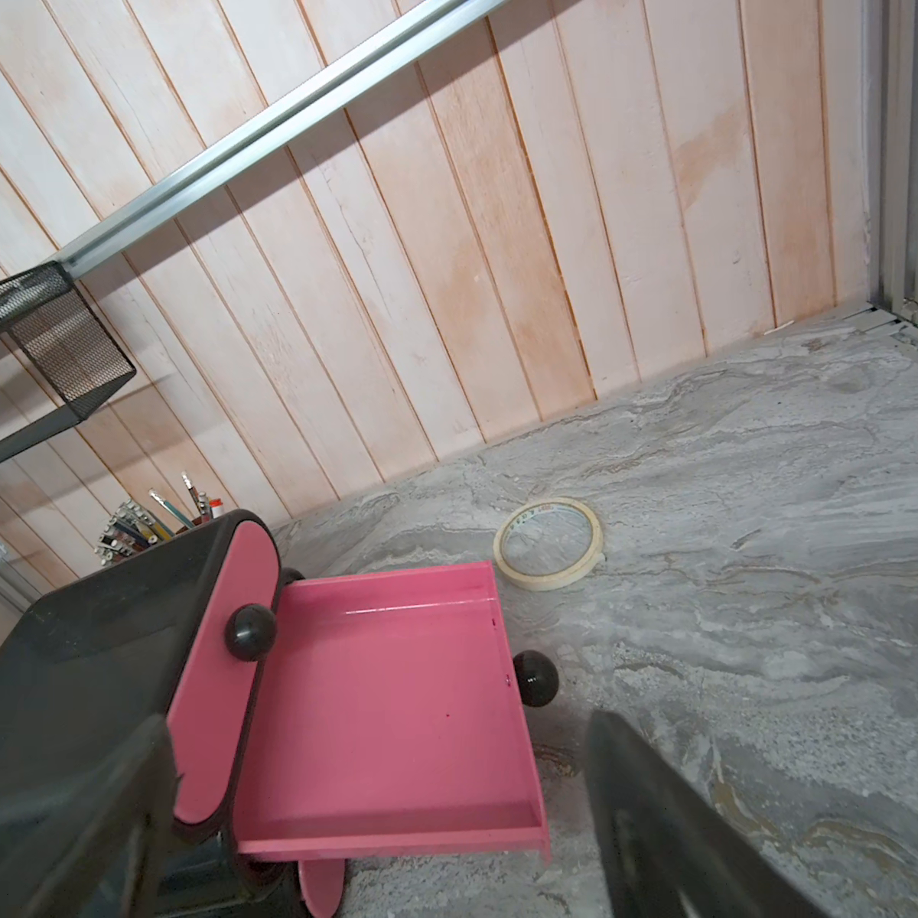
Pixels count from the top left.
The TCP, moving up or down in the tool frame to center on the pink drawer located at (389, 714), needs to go 197 millimeters down.
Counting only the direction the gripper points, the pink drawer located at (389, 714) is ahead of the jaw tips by 160 millimeters.
